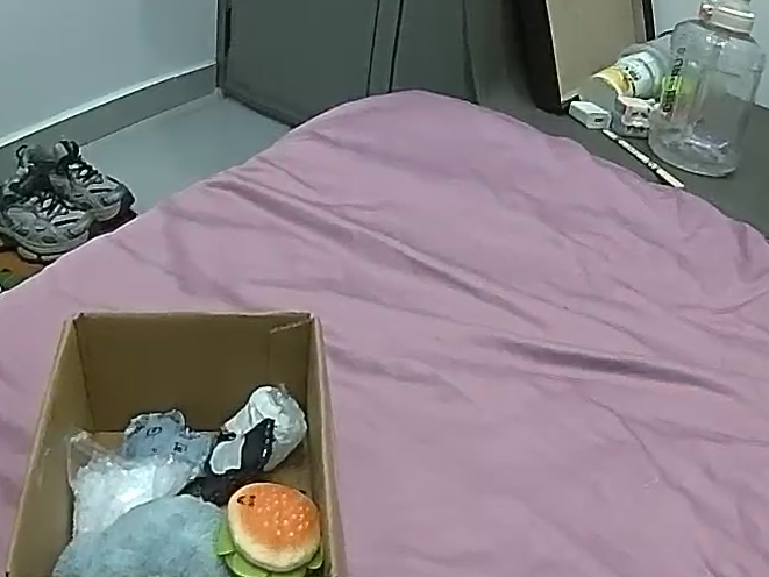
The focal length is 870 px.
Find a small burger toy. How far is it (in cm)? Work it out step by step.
Position in the image: (269, 535)
Endpoints: (219, 532), (321, 532)
Apparent span = 321 − 219 = 102 px
Actual span ≈ 4.8 cm
Distance = focal length × actual span / apparent span = 870 × 4.8 / 102 = 40.9 cm
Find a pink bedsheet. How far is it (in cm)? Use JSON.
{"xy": [592, 399], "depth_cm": 60.6}
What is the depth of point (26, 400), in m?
0.560
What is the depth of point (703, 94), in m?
0.928
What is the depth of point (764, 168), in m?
1.007
